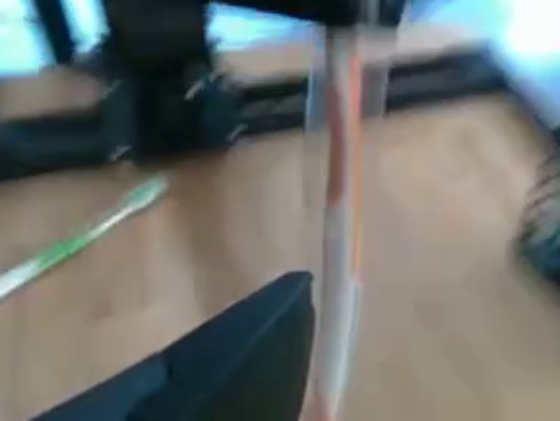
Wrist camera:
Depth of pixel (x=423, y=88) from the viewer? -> 27.6 inches.
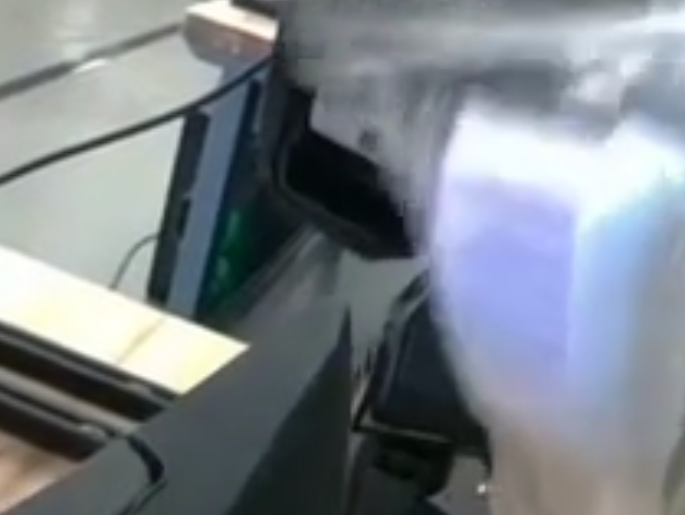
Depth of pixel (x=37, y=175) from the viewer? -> 115.1 inches.
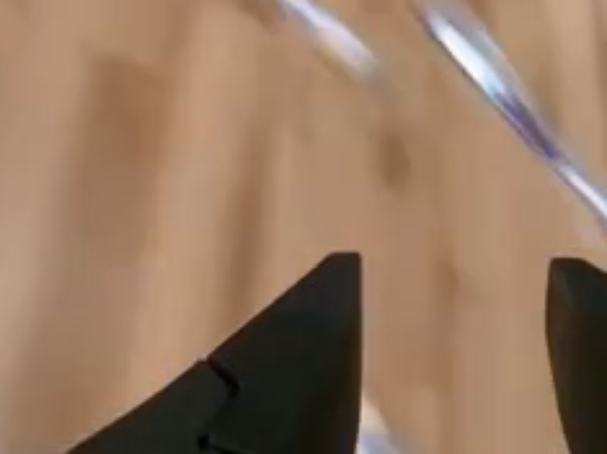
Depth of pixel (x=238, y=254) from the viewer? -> 14.2 inches.
